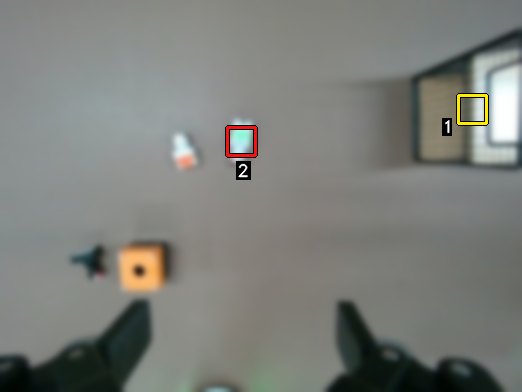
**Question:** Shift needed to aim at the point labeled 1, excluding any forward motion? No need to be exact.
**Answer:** right: 30 cm, up: 16 cm

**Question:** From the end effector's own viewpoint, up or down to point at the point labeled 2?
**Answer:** up

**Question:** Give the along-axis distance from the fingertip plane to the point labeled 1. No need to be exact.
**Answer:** 29 cm

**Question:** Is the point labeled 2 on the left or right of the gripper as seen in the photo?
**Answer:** left

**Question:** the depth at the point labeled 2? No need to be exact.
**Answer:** 58 cm

